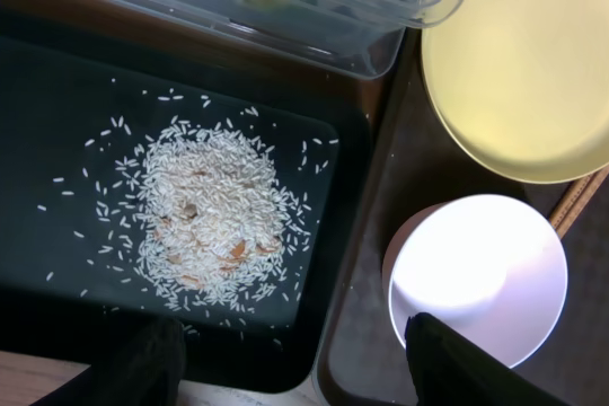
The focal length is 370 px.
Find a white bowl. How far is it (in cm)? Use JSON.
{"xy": [476, 270], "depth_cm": 27.4}
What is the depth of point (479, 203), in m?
0.243
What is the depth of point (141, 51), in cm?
20.5
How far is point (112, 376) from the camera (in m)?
0.065
